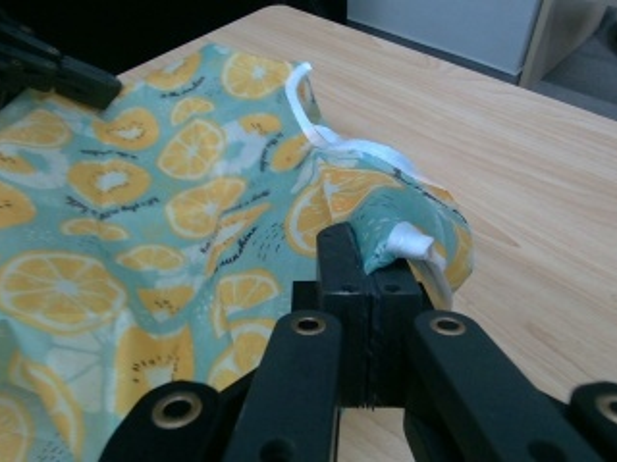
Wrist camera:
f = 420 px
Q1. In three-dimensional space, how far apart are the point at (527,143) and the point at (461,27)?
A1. Around 121.6 cm.

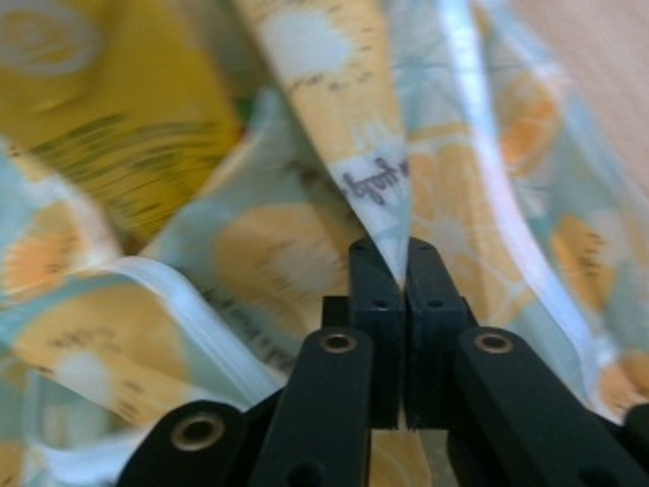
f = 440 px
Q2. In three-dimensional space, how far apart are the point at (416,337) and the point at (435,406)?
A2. Around 1.4 cm.

